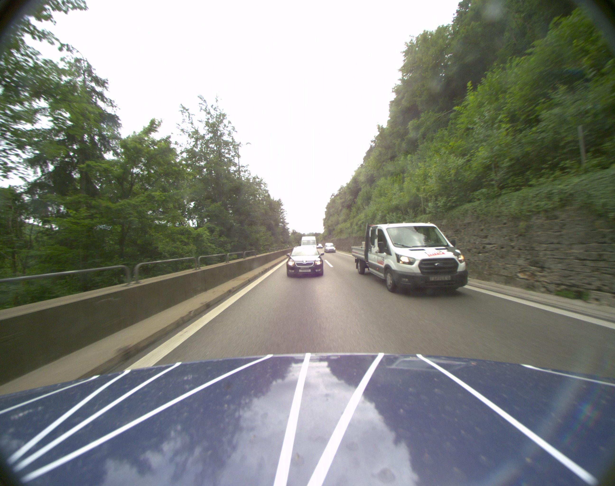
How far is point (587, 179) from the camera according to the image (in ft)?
17.4

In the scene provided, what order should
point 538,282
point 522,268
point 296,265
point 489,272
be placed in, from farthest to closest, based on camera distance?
1. point 296,265
2. point 489,272
3. point 522,268
4. point 538,282

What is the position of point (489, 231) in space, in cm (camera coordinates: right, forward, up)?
(641, 766, 48)

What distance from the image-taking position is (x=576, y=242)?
5098 millimetres

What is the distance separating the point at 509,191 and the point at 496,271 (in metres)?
3.22

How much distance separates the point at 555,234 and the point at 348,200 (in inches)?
2283

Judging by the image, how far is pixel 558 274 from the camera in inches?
208

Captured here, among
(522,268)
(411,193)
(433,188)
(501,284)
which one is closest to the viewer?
(522,268)

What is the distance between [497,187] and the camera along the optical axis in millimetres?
7650

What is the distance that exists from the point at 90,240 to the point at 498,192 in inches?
781

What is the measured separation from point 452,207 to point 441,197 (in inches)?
41.5

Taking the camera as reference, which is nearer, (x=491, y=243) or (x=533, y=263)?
(x=533, y=263)

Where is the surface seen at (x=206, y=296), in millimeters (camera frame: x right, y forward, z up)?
(-3201, 6730, -1600)

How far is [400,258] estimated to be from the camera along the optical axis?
7292mm

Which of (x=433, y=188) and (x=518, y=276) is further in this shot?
(x=433, y=188)

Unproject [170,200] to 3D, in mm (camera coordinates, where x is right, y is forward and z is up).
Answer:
(-7441, 11604, 2391)

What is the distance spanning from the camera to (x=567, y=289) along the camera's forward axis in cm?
507

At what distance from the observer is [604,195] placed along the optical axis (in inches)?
185

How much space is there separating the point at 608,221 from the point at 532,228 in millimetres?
1594

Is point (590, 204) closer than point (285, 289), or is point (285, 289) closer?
point (590, 204)

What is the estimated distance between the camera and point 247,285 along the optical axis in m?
8.86

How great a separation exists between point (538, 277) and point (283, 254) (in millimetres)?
22928

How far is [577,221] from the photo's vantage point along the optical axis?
16.9 feet
